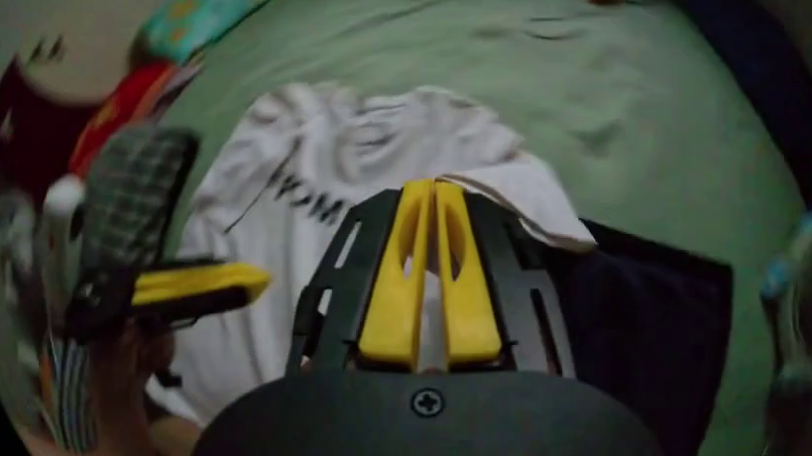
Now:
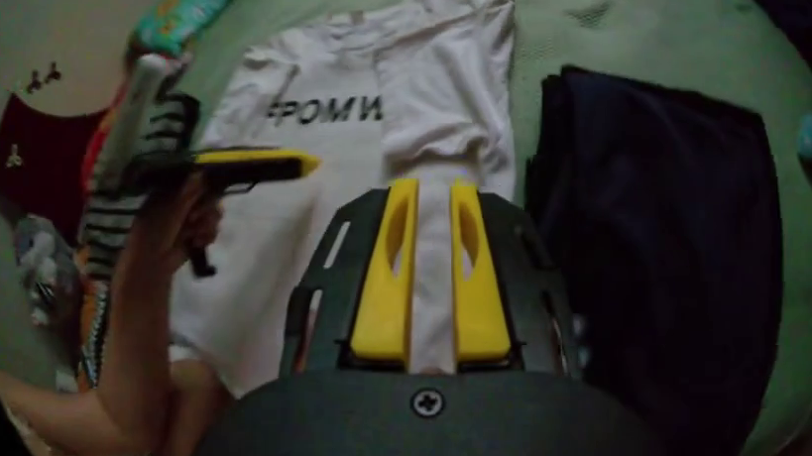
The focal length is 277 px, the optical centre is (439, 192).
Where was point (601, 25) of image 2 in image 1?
[605, 152]
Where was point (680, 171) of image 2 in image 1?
[639, 343]
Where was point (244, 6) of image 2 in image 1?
[256, 31]
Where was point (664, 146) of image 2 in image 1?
[631, 321]
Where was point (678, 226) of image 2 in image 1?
[624, 390]
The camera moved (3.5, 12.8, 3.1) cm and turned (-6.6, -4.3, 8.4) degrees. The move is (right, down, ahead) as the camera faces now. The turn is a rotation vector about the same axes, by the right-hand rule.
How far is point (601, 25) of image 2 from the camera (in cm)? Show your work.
Same point in image 1: (605, 152)
Lens distortion: too large to triangulate
Estimated depth ≈ 40.0 cm
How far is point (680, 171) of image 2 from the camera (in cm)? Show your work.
Same point in image 1: (639, 343)
Lens distortion: too large to triangulate
Estimated depth ≈ 20.7 cm
